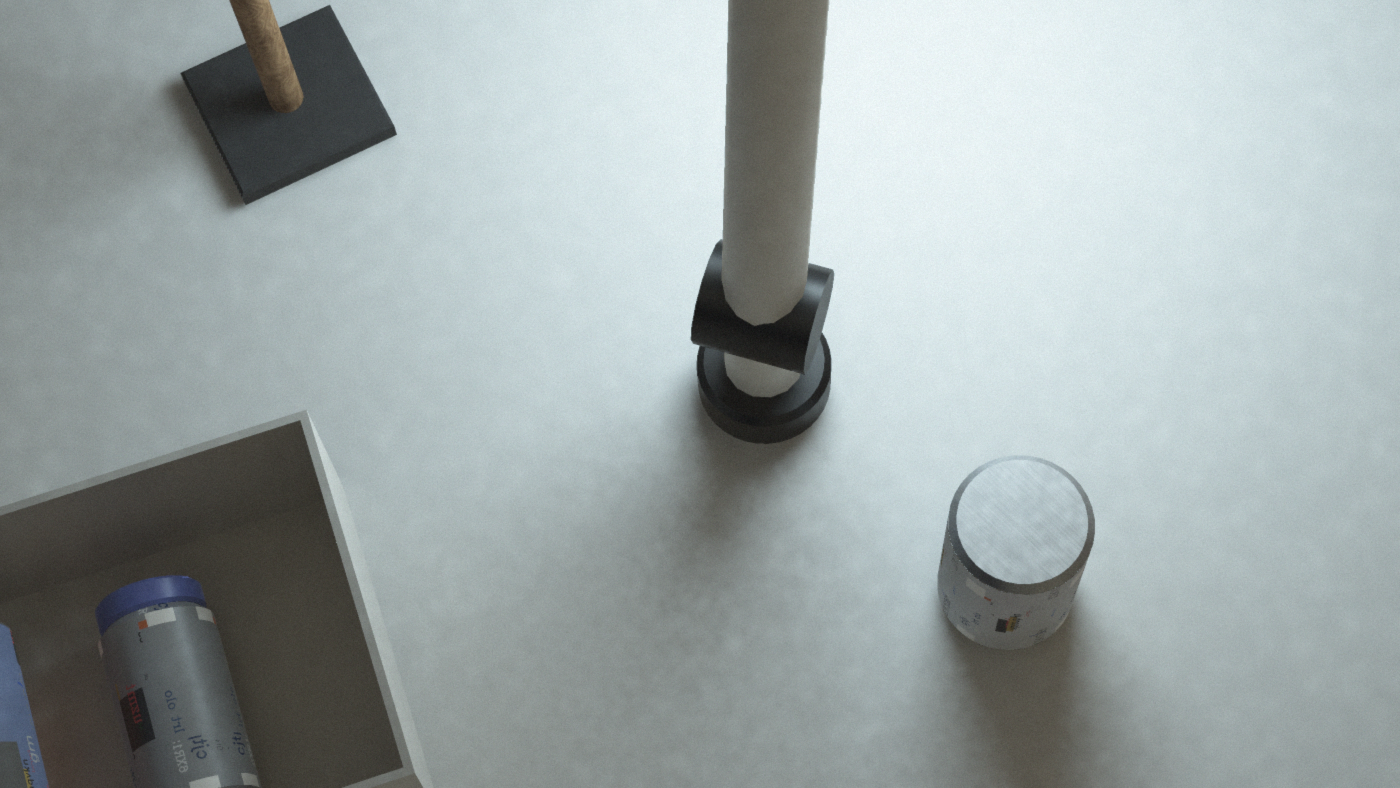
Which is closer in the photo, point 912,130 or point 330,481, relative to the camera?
point 330,481

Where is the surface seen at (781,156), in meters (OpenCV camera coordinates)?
(0.037, -0.109, 1.195)

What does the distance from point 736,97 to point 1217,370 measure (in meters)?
0.414

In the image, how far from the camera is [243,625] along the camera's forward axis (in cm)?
141.6

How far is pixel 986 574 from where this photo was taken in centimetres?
130.2

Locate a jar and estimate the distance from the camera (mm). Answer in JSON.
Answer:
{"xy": [173, 687], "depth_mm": 1340}

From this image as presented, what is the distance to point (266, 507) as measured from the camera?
56.06 inches

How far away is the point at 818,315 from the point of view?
134.3 centimetres

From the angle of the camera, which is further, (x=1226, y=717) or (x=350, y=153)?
(x=350, y=153)

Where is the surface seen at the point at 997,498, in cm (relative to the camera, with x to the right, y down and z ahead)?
(15.0, 5.3, 131.6)

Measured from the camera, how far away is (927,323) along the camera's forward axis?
57.94 inches

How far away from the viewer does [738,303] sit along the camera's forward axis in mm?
1322

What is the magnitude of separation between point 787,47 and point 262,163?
483 millimetres

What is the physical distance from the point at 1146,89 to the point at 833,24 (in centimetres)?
18.7

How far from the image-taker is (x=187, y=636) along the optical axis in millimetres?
1356

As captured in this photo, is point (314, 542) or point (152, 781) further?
point (314, 542)

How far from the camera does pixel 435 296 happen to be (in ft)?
4.879

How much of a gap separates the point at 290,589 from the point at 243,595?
0.026 m
